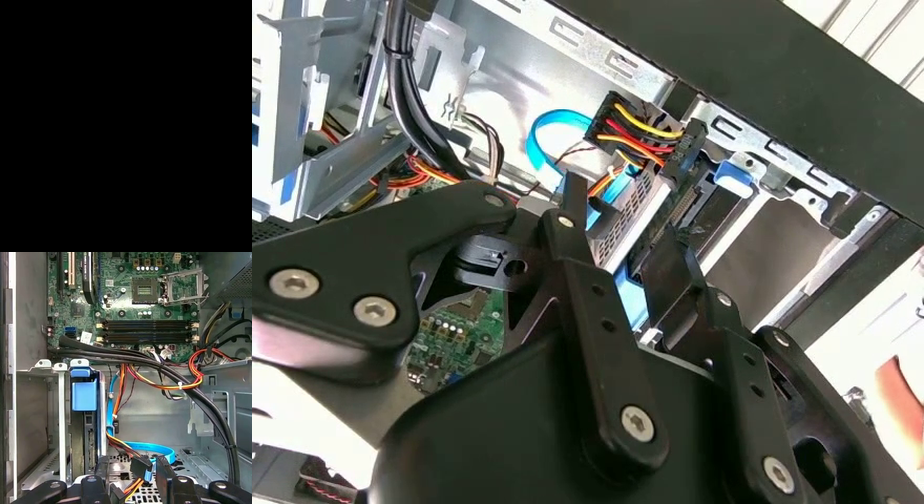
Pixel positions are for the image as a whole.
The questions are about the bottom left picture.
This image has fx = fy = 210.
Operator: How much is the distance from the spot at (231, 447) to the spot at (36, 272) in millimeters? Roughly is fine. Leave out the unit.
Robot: 338
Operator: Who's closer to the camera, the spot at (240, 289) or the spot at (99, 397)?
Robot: spot at (99, 397)
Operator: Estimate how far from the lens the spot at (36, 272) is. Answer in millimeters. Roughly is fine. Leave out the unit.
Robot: 296
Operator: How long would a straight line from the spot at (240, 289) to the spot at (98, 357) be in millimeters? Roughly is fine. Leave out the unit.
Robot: 215
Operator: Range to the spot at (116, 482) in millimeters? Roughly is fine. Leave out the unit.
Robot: 236
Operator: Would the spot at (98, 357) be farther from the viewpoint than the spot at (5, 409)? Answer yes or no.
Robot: Yes
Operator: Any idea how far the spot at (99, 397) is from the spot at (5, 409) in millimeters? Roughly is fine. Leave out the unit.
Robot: 84
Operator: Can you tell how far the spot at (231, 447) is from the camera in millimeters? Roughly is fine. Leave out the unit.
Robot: 216
